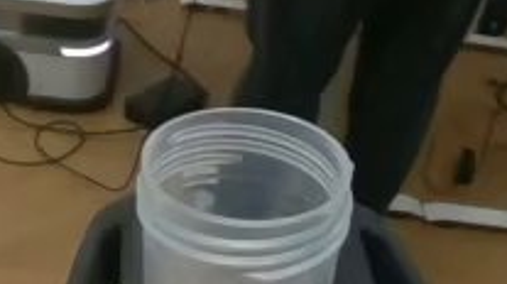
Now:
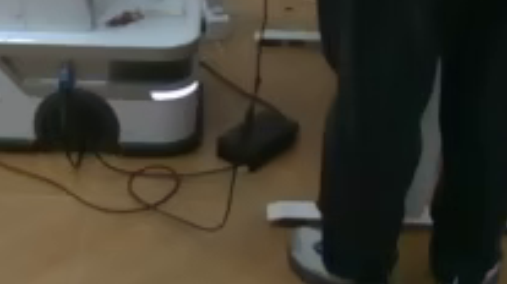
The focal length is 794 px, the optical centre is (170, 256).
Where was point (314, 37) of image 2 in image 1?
[240, 7]
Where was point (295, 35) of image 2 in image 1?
[221, 2]
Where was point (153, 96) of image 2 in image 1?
[62, 52]
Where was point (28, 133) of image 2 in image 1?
out of view
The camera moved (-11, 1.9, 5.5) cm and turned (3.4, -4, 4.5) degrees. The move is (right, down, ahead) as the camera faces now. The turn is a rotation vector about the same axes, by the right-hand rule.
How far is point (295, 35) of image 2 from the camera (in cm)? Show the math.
In image 1: (221, 2)
Lens distortion: small
Corrected for the turn = (221, 2) rotated by (-3.4, 4, -4.5) degrees = (258, 46)
Shift in x = 258 - 295 = -37 px
Pixels from centre = 258 - 170 = 88 px
Depth = (focal length * move right - pixels from centre * move ahead) / shift = (794 * (-11) - 88 * 5.5) / (-37) = (-8734 - 484) / (-37) = -9218 / (-37) = 249.1 cm
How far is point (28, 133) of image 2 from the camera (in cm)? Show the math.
In image 1: out of view, so can't triangulate
Estimated depth ~ 191.2 cm
